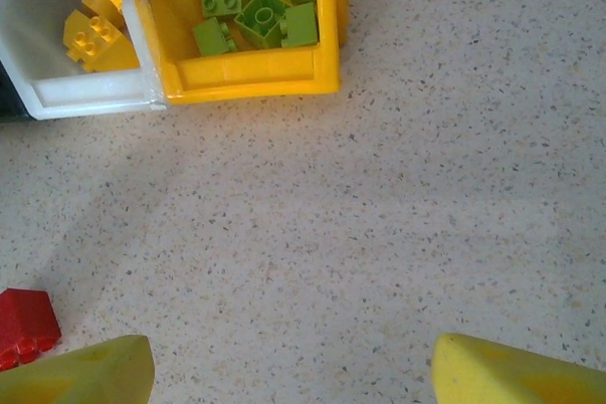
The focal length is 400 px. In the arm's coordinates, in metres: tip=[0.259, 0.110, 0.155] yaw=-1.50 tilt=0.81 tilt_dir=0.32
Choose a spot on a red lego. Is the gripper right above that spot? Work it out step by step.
Red lego: pixel (17, 326)
Spot straight below the gripper: (355, 345)
Error right in the image ≈ -0.216 m
Error up in the image ≈ 0.012 m
Image right, in the arm's axes = (cos(yaw), sin(yaw)) = (cos(-1.50), sin(-1.50)) = (0.071, -0.997)
Image up, in the arm's axes = (-sin(yaw), cos(yaw)) = (0.997, 0.071)
Move = error right · image right + error up · image up = -0.216 · (0.071, -0.997) + 0.012 · (0.997, 0.071) = (-0.003, 0.216) m
New position = tip + move = (0.259, 0.110) + (-0.003, 0.216) = (0.256, 0.326) m
Distance to move = √((-0.003)² + 0.216²) = 0.216 m
Lined up (within 0.02 m)? 0.216 ≥ 0.02, so no
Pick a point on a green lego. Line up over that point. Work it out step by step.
Green lego: pixel (258, 19)
Spot straight below the gripper: (355, 345)
Error right in the image ≈ -0.052 m
Error up in the image ≈ 0.220 m
Image right, in the arm's axes = (cos(yaw), sin(yaw)) = (cos(-1.50), sin(-1.50)) = (0.071, -0.997)
Image up, in the arm's axes = (-sin(yaw), cos(yaw)) = (0.997, 0.071)
Move = error right · image right + error up · image up = -0.052 · (0.071, -0.997) + 0.220 · (0.997, 0.071) = (0.216, 0.067) m
New position = tip + move = (0.259, 0.110) + (0.216, 0.067) = (0.475, 0.177) m
Distance to move = √(0.216² + 0.067²) = 0.226 m
Lined up to begin with (within 0.02 m)? 0.226 ≥ 0.02, so no
